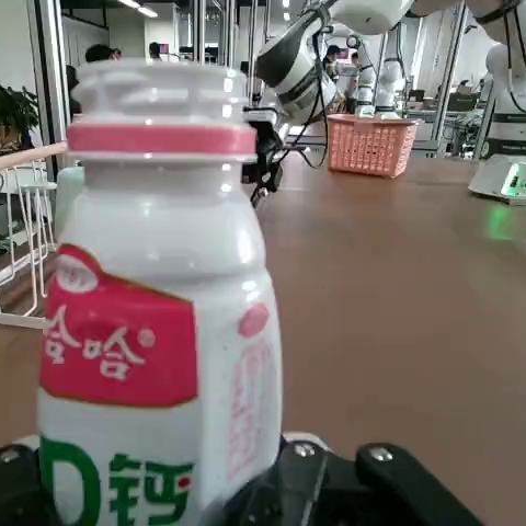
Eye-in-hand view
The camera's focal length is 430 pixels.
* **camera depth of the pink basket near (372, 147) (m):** 1.341
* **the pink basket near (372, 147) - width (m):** 0.167
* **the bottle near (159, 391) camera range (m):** 0.080
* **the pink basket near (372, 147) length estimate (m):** 0.248
